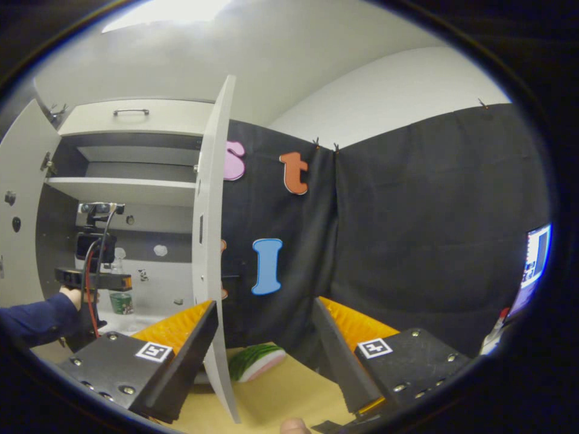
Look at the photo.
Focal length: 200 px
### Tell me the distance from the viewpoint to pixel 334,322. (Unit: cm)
10.7 centimeters

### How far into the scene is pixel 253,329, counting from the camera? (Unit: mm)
821 millimeters

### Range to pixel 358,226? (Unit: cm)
103.6 centimeters

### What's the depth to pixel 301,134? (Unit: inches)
73.3 inches

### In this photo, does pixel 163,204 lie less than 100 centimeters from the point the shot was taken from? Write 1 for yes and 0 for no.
1

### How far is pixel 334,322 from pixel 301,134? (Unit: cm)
205.4 centimeters

